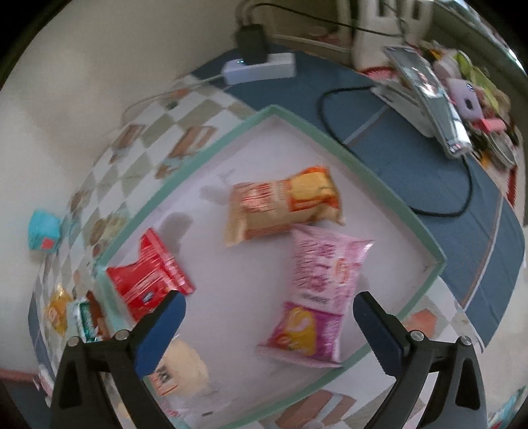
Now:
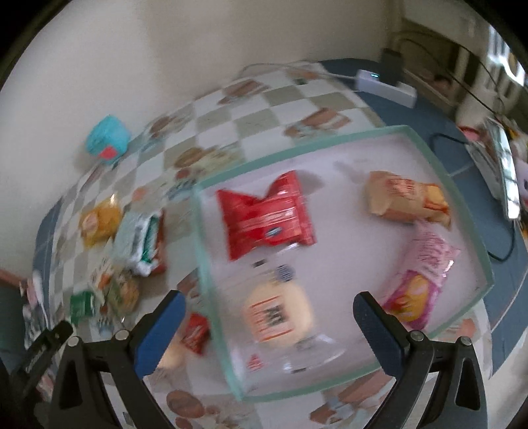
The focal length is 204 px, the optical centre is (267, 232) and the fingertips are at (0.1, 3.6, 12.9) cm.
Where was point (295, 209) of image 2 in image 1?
[159, 269]
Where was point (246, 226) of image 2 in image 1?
[127, 299]
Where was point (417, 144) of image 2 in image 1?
[291, 121]
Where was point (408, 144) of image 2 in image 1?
[283, 124]
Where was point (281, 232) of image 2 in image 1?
[155, 294]
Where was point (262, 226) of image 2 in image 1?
[137, 295]
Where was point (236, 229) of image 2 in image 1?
[125, 302]
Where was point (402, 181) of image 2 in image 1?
[253, 192]
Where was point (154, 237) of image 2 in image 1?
[90, 318]
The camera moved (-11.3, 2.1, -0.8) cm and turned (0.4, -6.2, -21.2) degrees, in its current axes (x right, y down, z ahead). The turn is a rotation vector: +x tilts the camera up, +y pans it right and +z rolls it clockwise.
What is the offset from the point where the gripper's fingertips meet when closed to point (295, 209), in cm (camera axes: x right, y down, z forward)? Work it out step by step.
Match in image 1: (159, 269)
Lens distortion: too large to triangulate
Depth: about 18.7 cm
Right of the camera = (x - centre x) * depth / focal length = (295 - 267) * 18.7 / 204 = 2.6 cm
Down from the camera = (y - centre y) * depth / focal length = (209 - 232) * 18.7 / 204 = -2.1 cm
From the fingertips = (right, down, depth) - fingertips = (2.6, -2.1, 18.7) - (0.1, 3.6, 12.9) = (2.5, -5.7, 5.8) cm
Would closing now pinch that exact spot? no
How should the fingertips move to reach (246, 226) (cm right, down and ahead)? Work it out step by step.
Match in image 1: (127, 299)
Lens distortion: too large to triangulate
Depth: about 17.6 cm
Right of the camera = (x - centre x) * depth / focal length = (246 - 267) * 17.6 / 204 = -1.8 cm
Down from the camera = (y - centre y) * depth / focal length = (226 - 232) * 17.6 / 204 = -0.5 cm
From the fingertips = (right, down, depth) - fingertips = (-1.8, -0.5, 17.6) - (0.1, 3.6, 12.9) = (-1.9, -4.1, 4.7) cm
Would closing now pinch that exact spot? no
